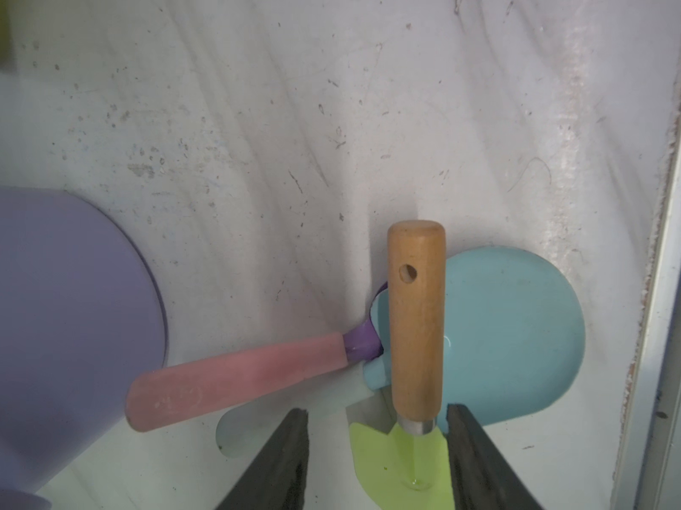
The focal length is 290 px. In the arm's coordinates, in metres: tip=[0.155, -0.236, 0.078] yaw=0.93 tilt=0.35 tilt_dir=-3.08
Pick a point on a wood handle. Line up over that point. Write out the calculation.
Wood handle: at (416, 317)
Where the gripper would land: (388, 348)
Offset right in the image ≈ 0.013 m
Offset up in the image ≈ 0.026 m
Image right, in the arm's axes = (cos(yaw), sin(yaw)) = (cos(0.93), sin(0.93)) = (0.598, 0.802)
Image up, in the arm's axes = (-sin(yaw), cos(yaw)) = (-0.802, 0.598)
Move = offset right × image right + offset up × image up = 0.013 × (0.598, 0.802) + 0.026 × (-0.802, 0.598) = (-0.013, 0.026) m
New position = tip + move = (0.155, -0.236) + (-0.013, 0.026) = (0.142, -0.210) m
Length of the move = √((-0.013)² + 0.026²) = 0.029 m
Lined up to begin with (within 0.02 m)? 0.029 ≥ 0.02, so no
